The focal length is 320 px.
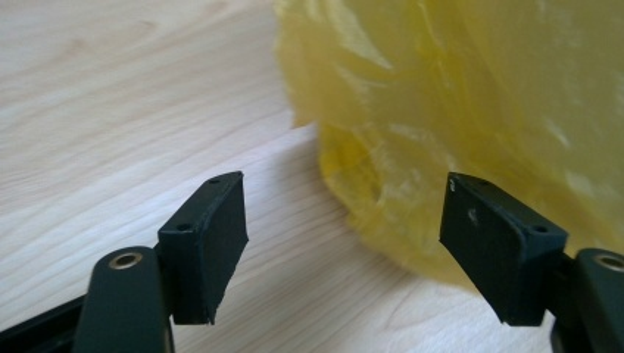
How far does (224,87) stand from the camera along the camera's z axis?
7.45 inches

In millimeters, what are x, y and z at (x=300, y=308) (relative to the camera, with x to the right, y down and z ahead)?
(-5, 60, 145)

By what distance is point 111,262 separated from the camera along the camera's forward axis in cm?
6.6

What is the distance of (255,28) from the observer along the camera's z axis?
21.1 cm

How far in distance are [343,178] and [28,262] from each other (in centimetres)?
14.9

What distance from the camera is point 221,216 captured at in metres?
0.083

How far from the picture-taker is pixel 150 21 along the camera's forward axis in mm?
203

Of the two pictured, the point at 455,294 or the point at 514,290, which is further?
the point at 455,294

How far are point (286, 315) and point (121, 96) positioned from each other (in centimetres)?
14.8

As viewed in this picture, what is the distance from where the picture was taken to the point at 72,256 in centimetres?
14.3

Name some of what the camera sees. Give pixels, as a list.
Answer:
- crinkled bag (455, 111)

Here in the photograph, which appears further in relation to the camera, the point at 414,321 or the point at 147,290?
the point at 414,321

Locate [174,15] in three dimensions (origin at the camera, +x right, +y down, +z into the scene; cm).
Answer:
(-9.0, -10.6, 20.7)

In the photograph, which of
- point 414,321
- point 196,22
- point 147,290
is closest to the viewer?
point 147,290

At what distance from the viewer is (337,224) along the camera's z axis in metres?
0.164

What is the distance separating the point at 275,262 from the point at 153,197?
69 millimetres

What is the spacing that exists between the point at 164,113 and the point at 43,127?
60mm

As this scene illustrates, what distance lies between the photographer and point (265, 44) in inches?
8.13
